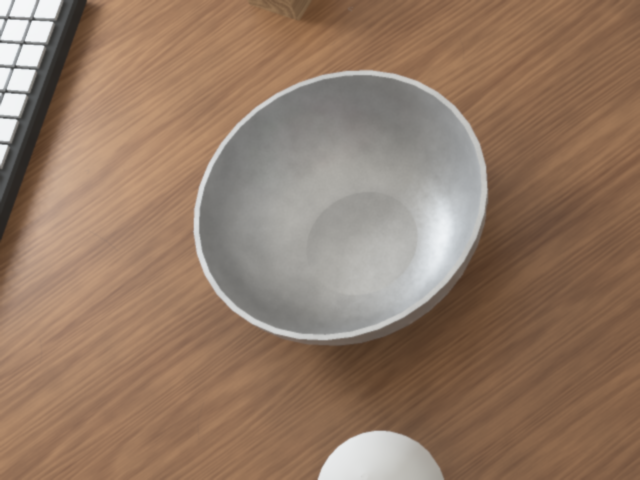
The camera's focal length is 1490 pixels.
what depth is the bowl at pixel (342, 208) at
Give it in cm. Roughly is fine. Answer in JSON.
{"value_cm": 88}
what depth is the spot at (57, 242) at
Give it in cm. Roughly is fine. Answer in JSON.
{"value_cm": 93}
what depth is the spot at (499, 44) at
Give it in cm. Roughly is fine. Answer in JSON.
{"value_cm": 91}
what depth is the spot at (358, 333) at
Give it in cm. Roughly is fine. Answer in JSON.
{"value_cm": 78}
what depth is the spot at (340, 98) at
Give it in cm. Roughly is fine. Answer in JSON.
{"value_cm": 87}
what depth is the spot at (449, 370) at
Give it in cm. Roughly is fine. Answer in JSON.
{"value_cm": 82}
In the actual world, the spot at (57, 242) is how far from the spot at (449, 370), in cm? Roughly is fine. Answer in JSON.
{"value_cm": 27}
